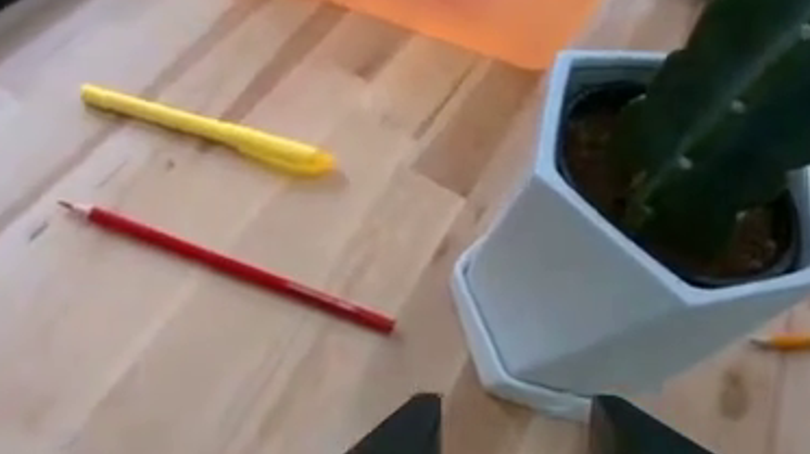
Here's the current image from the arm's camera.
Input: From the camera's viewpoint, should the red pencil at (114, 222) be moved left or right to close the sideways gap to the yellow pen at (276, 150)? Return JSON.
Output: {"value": "right"}
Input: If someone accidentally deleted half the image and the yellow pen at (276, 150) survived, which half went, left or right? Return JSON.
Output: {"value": "right"}
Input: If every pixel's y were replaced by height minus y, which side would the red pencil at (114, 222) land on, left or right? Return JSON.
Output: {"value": "left"}
